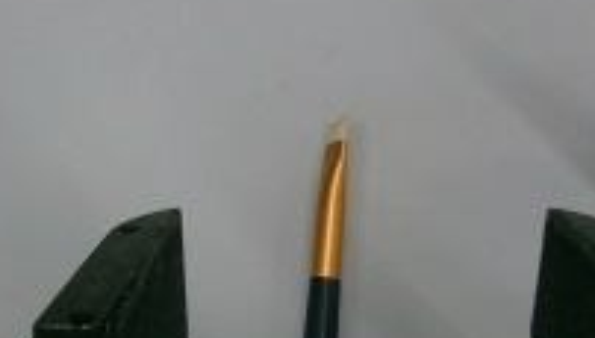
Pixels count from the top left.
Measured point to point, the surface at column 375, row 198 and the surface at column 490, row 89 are 4 centimetres apart.
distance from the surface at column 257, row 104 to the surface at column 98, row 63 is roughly 4 centimetres
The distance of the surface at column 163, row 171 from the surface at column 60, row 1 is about 6 centimetres.
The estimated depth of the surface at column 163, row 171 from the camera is 16 centimetres.
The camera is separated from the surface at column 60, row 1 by 18 centimetres.
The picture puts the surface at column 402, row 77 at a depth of 17 centimetres.
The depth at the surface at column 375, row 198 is 16 centimetres.
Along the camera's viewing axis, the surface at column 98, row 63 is 17 centimetres out.
